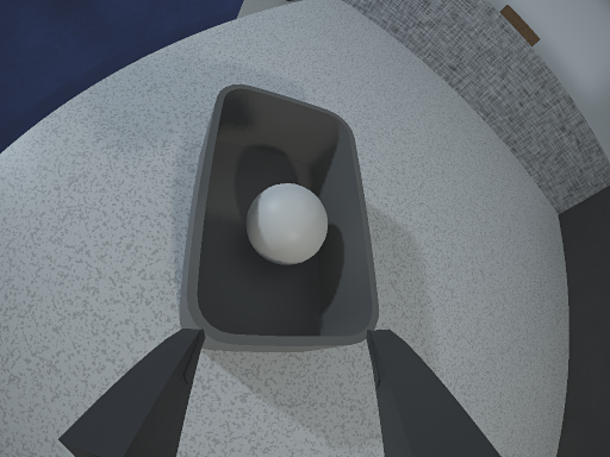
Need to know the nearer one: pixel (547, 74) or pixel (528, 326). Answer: pixel (528, 326)
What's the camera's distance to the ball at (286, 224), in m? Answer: 0.218
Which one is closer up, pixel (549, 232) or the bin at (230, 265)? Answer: bin at (230, 265)
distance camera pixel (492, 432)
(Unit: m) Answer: 0.300
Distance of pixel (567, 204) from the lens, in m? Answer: 0.726
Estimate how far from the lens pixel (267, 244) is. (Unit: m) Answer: 0.225
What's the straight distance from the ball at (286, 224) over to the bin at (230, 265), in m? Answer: 0.068
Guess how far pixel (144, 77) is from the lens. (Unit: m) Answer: 0.291
